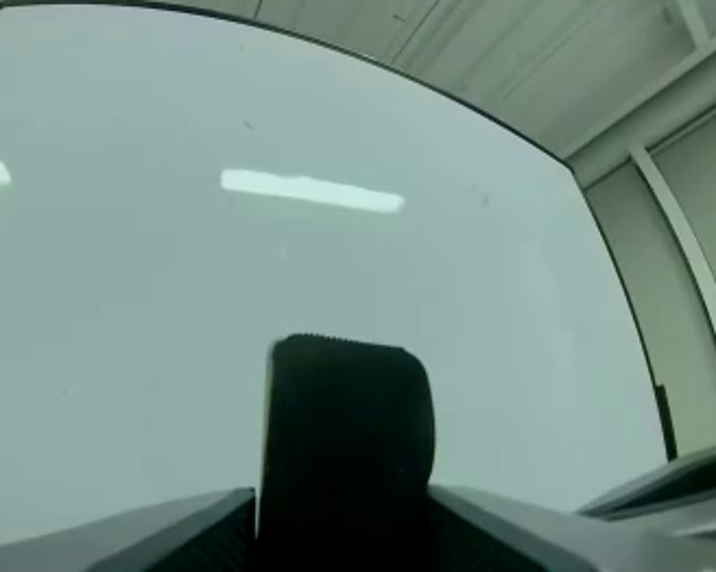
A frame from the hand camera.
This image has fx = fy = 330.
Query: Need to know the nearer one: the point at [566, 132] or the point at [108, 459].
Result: point at [108, 459]
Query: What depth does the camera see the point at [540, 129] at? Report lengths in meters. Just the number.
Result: 1.71
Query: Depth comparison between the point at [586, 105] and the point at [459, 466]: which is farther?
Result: point at [586, 105]
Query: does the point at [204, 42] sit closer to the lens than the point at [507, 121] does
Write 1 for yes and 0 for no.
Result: 1
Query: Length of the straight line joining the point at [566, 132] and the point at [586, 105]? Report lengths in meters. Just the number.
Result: 0.19
